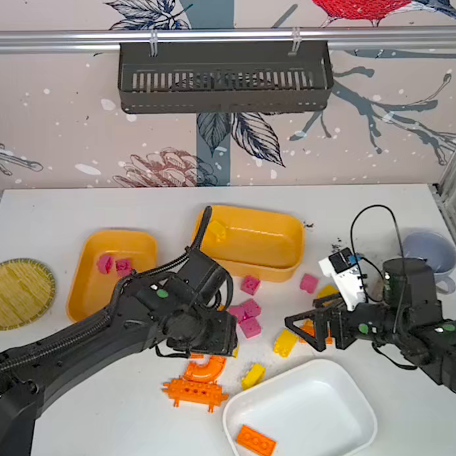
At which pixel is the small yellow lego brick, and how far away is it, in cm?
(254, 376), 90.1 cm
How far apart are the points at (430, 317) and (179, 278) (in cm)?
35.3
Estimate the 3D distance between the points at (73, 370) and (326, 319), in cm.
37.8
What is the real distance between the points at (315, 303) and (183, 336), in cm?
28.7
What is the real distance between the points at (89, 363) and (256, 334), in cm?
52.4
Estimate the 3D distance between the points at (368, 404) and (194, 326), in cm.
35.7
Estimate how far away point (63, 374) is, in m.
0.49
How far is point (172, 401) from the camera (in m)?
0.89
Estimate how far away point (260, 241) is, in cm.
114.1
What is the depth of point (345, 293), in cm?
74.9
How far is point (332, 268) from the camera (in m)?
0.76
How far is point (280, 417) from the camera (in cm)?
87.2
